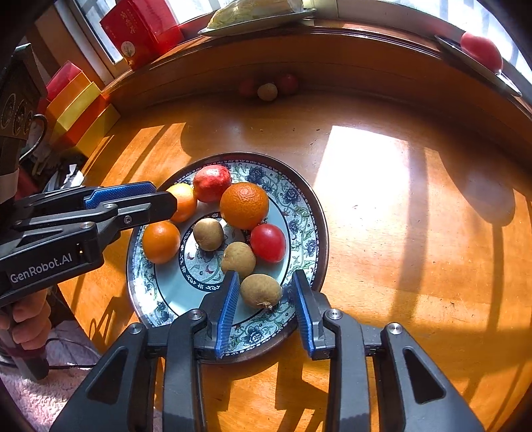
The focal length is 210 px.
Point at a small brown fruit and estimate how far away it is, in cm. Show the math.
Pixel: (261, 290)
Edge pixels: (261, 273), (261, 308)
Apparent span = 308 - 273 = 35 px
Physical span ≈ 2.1 cm
Depth = focal length * physical span / apparent span = 210 * 2.1 / 35 = 12.6 cm
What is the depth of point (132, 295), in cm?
14.3
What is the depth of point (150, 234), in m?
0.147
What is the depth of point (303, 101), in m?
0.229
